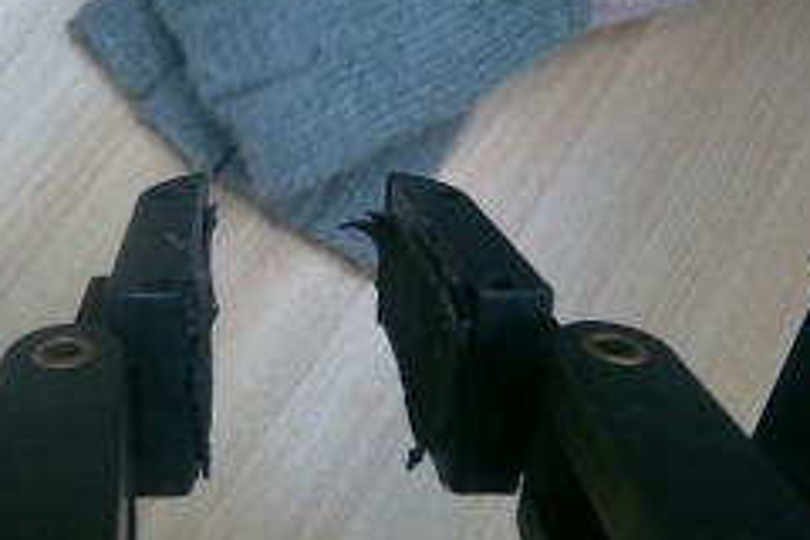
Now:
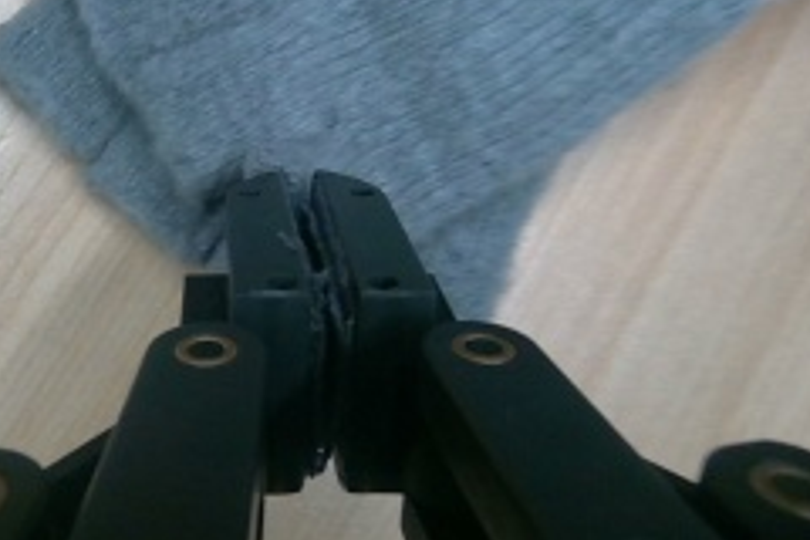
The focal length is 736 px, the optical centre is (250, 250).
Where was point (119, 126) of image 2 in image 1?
[165, 74]
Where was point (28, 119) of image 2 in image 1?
[100, 68]
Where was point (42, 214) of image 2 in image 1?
[104, 133]
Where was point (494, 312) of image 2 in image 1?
hidden
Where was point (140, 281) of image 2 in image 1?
hidden
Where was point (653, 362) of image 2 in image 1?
hidden
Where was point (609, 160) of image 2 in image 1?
[501, 132]
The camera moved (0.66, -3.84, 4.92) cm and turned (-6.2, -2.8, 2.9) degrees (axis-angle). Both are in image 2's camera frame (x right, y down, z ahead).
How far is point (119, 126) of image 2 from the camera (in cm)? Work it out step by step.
In image 1: (165, 74)
Lens distortion: small
Corrected for the turn = (165, 74) rotated by (6.2, 2.8, -2.9) degrees = (188, -8)
Shift in y = -8 - 126 = -134 px
Pixels from centre = -8 - 250 = -258 px
Depth = (focal length · move down - pixels from centre · move ahead) / shift = (736 · (-3.84) - (-258) · 4.92) / (-134) = (-2826.24 - (-1269.36)) / (-134) = -1556.88 / (-134) = 11.6 cm
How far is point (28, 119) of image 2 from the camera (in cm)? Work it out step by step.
In image 1: (100, 68)
Lens distortion: small
Corrected for the turn = (100, 68) rotated by (6.2, 2.8, -2.9) degrees = (122, -10)
Shift in y = -10 - 119 = -129 px
Pixels from centre = -10 - 250 = -260 px
Depth = (focal length · move down - pixels from centre · move ahead) / shift = (736 · (-3.84) - (-260) · 4.92) / (-129) = (-2826.24 - (-1279.2)) / (-129) = -1547.04 / (-129) = 12.0 cm
